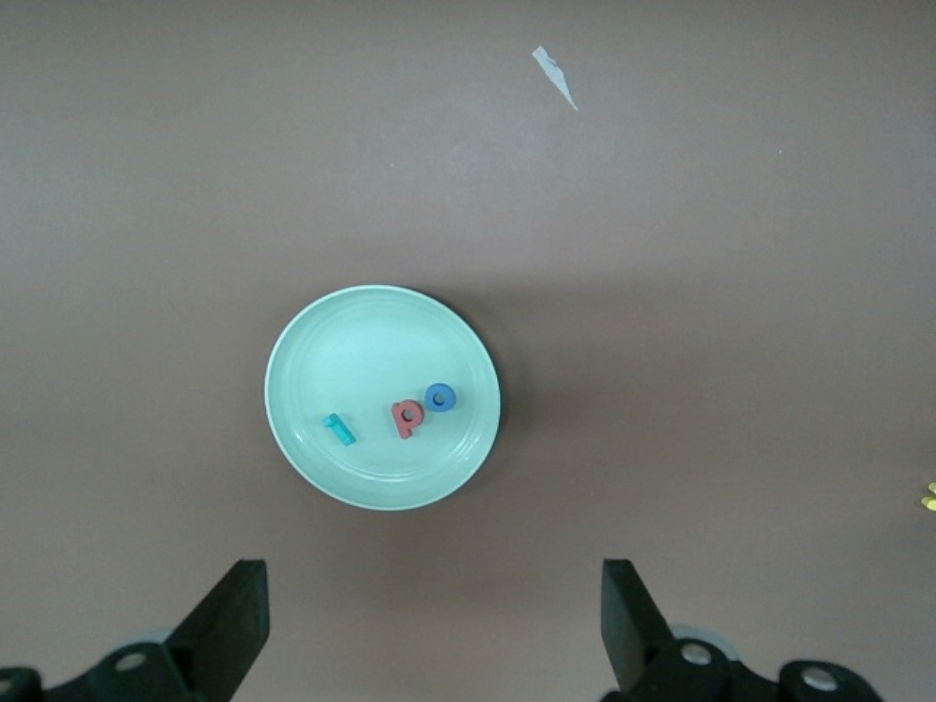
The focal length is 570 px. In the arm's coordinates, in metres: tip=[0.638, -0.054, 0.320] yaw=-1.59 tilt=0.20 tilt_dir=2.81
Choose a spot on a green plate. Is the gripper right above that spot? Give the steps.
Green plate: pixel (316, 446)
Going straight down, the gripper lands at: (483, 325)
Gap right in the picture ~ -0.149 m
Gap up in the picture ~ -0.106 m
Picture right, in the arm's axes = (cos(yaw), sin(yaw)) = (cos(-1.59), sin(-1.59)) = (-0.019, -1.000)
Picture up, in the arm's axes = (-sin(yaw), cos(yaw)) = (1.000, -0.019)
Move = gap right * picture right + gap up * picture up = -0.149 * (-0.019, -1.000) + (-0.106) * (1.000, -0.019) = (-0.103, 0.151) m
Target = tip + move = (0.638, -0.054) + (-0.103, 0.151) = (0.535, 0.097) m
Distance to move = sqrt((-0.103)**2 + 0.151**2) = 0.183 m
Lined up (within 0.02 m)? 0.183 >= 0.02, so no
